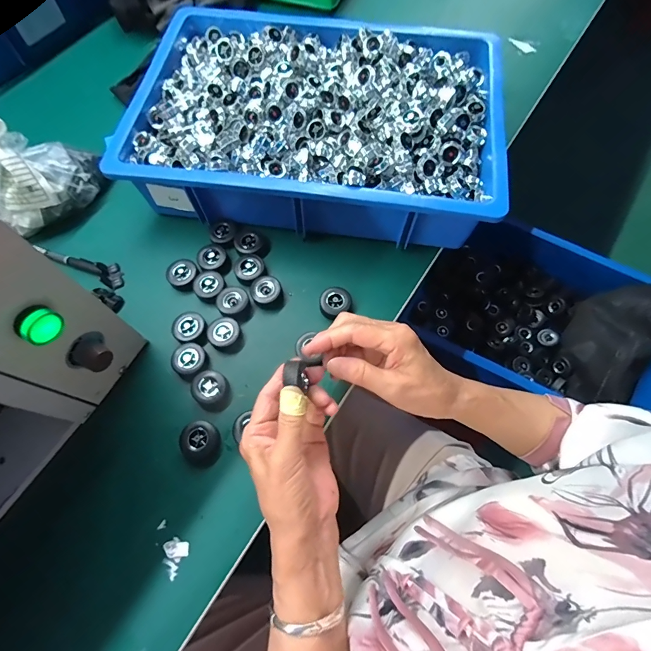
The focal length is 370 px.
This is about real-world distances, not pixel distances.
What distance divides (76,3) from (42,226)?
43.6cm

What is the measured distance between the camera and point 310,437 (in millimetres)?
348

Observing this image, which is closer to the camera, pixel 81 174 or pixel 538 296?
pixel 81 174

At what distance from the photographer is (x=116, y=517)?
348mm

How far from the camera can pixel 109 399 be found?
0.40 m

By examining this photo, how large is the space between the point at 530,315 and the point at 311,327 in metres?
0.49

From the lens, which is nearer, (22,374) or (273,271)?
(22,374)

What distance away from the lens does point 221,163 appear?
1.373 feet

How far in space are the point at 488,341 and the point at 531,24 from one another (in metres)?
0.58

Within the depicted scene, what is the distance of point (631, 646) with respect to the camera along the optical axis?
0.542 ft

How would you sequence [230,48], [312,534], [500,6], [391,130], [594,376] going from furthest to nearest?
1. [500,6]
2. [594,376]
3. [230,48]
4. [391,130]
5. [312,534]

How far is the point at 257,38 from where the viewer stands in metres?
0.48

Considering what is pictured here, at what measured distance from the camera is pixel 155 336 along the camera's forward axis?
432 mm

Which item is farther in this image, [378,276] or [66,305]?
[378,276]

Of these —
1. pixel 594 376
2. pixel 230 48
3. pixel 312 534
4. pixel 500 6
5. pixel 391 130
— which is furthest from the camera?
pixel 500 6

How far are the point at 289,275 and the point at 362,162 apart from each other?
155mm

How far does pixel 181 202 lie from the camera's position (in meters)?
0.46

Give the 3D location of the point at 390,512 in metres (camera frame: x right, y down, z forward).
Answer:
(0.078, 0.225, 0.437)

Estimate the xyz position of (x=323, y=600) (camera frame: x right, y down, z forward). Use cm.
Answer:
(-0.2, 22.6, 30.0)

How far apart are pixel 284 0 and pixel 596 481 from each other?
0.85 m

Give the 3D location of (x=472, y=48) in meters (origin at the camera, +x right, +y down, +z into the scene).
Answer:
(0.194, -0.365, 0.490)

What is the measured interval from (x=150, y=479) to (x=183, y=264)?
24.2 centimetres

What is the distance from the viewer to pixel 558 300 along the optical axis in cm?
70.2
